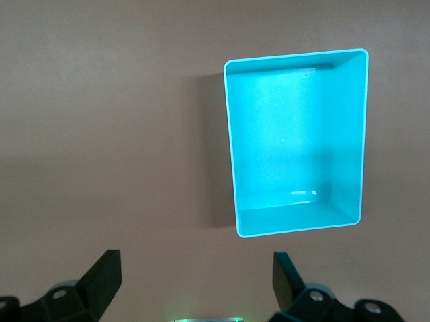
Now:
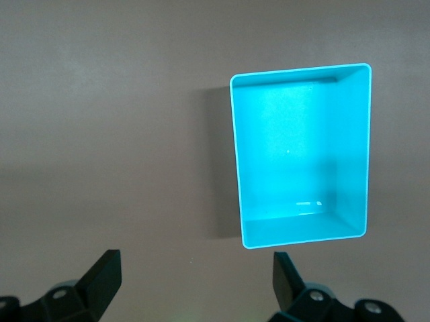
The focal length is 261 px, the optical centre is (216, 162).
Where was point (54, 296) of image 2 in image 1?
on the gripper
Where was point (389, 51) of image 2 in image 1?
[386, 37]
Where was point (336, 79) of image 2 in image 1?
[332, 66]
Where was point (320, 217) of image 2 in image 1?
[315, 206]
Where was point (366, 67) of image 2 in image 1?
[363, 52]
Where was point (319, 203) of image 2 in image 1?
[314, 192]
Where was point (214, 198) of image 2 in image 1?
[209, 188]
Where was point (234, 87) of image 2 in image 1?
[228, 74]
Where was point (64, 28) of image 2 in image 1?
[50, 11]
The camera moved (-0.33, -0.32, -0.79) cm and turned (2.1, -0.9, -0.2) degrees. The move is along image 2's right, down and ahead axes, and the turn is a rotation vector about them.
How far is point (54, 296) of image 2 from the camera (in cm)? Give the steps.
Same point in image 1: it moves with the camera, so can't triangulate
Depth by eye ≈ 10.3 cm
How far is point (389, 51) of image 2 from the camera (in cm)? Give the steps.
Same point in image 1: (386, 37)
Lens distortion: small
Without the rotation = (386, 37) rotated by (-2.1, 0.9, 0.2) degrees = (389, 48)
Parallax in y = 48 - 51 = -3 px, too small to triangulate
Depth by eye ≈ 52.8 cm
